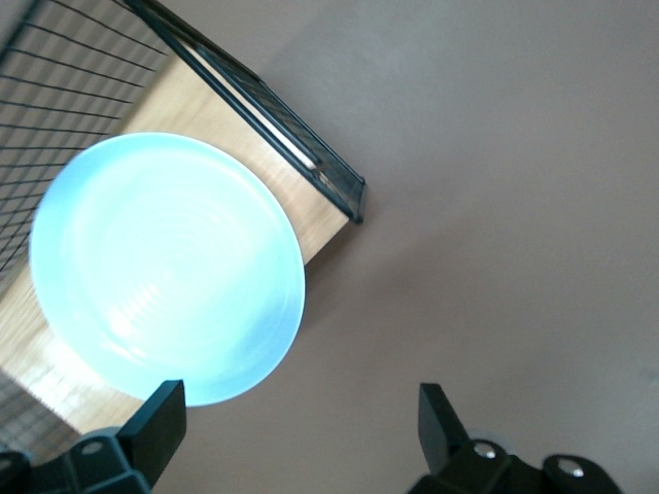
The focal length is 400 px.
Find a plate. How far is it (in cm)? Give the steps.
Pixel: (166, 257)
Edge pixels: (65, 166), (273, 369)
Apparent size = √((273 − 65)² + (369 − 166)²) = 291 px
Real size ≈ 18.5 cm
Depth = focal length × real size ÷ apparent size = 400 × 18.5 ÷ 291 = 25.4 cm
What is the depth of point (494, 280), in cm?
41.6
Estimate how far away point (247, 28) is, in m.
0.384
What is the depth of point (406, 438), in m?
0.469
